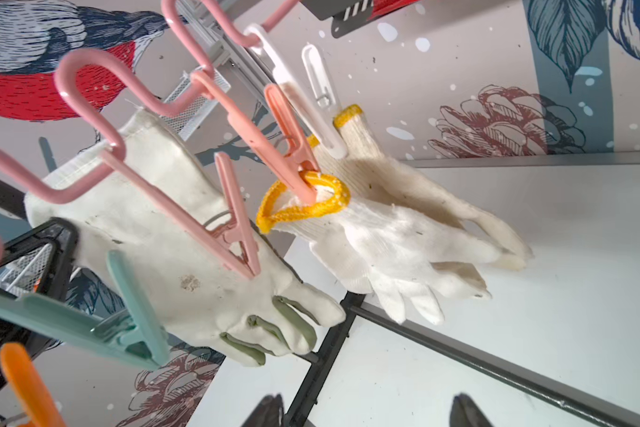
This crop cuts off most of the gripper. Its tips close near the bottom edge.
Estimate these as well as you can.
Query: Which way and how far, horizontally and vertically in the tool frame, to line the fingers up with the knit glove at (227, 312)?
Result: Left: 11.3 cm, down: 8.9 cm.
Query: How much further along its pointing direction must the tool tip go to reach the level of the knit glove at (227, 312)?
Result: 14.1 cm.
